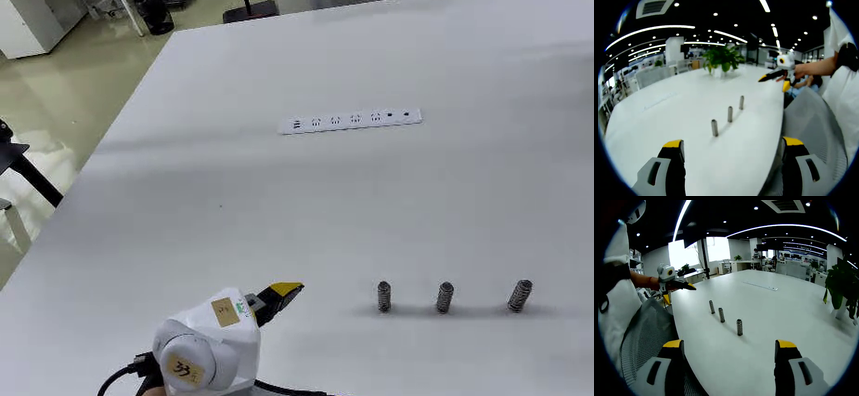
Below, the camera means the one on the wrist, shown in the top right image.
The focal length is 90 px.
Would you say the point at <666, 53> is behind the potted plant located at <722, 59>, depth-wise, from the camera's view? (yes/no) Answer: Yes
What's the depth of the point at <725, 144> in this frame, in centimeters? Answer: The camera is 21 cm from the point at <725, 144>.
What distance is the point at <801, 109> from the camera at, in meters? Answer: Depth: 0.24 m.
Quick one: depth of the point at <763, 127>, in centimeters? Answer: Close to 27 cm.
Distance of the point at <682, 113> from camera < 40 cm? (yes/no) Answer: Yes
